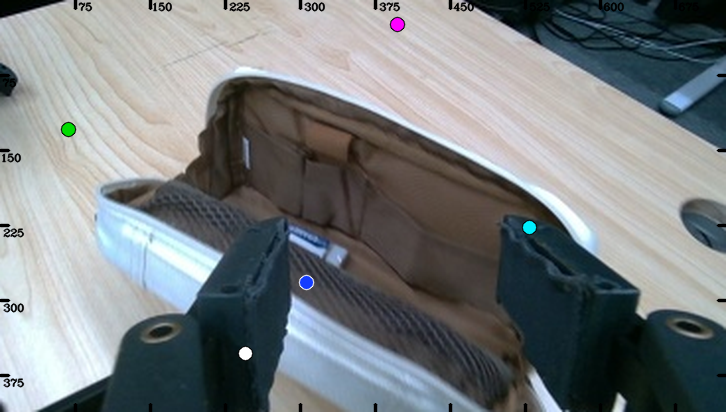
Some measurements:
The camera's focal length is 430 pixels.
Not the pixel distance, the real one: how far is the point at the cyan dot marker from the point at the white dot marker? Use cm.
6.5 cm
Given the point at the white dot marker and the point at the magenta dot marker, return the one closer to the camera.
The point at the white dot marker
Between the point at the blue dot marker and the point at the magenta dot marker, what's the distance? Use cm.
33.6 cm
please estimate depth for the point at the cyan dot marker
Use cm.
9.6 cm
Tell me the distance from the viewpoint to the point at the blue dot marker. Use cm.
19.6 cm
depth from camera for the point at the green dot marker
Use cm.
32.3 cm
